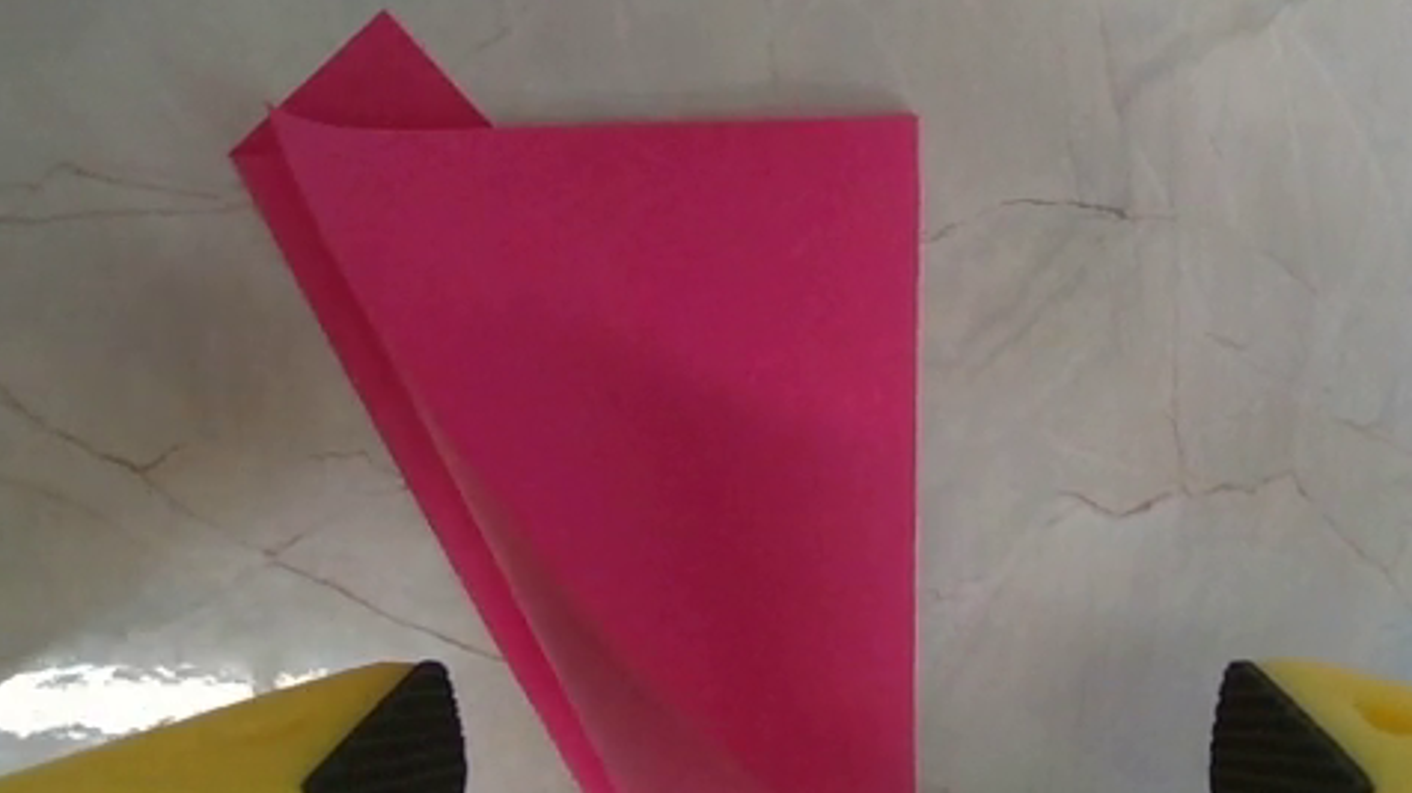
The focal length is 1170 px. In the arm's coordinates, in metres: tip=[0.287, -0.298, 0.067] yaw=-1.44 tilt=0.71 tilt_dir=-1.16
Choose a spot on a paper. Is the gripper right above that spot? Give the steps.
Paper: pixel (619, 337)
Where the gripper would land: (568, 521)
Error right in the image ≈ 0.009 m
Error up in the image ≈ 0.019 m
Image right, in the arm's axes = (cos(yaw), sin(yaw)) = (cos(-1.44), sin(-1.44)) = (0.130, -0.991)
Image up, in the arm's axes = (-sin(yaw), cos(yaw)) = (0.991, 0.130)
Move = error right * image right + error up * image up = 0.009 * (0.130, -0.991) + 0.019 * (0.991, 0.130) = (0.020, -0.006) m
Goal = tip + move = (0.287, -0.298) + (0.020, -0.006) = (0.307, -0.304) m
Length of the move = sqrt(0.020^2 + (-0.006)^2) = 0.021 m
Lined up (within 0.02 m)? 0.021 >= 0.02, so no
